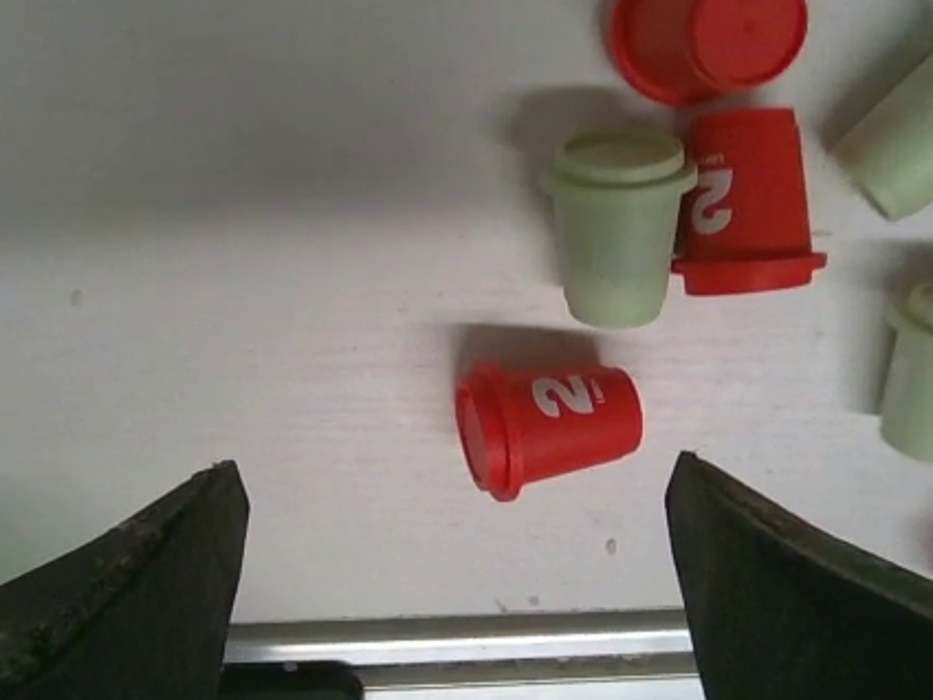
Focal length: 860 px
Prompt: the cup near [615, 186], width
A rough figure will do.
Response: 3 centimeters

Prompt: Work out how long the cup near [615, 186] is. A rough figure will do.
Response: 5 centimeters

